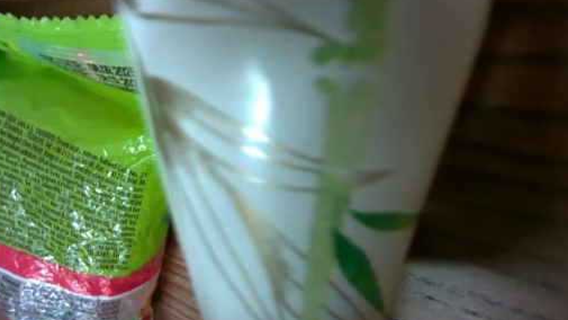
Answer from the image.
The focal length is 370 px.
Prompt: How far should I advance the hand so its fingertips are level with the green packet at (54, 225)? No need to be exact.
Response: 15 mm

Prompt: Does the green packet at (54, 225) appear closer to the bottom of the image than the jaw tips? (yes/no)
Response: no

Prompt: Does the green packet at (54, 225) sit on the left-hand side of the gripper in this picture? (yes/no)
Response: yes

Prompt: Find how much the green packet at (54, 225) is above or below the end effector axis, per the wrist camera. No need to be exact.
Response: up 10 mm

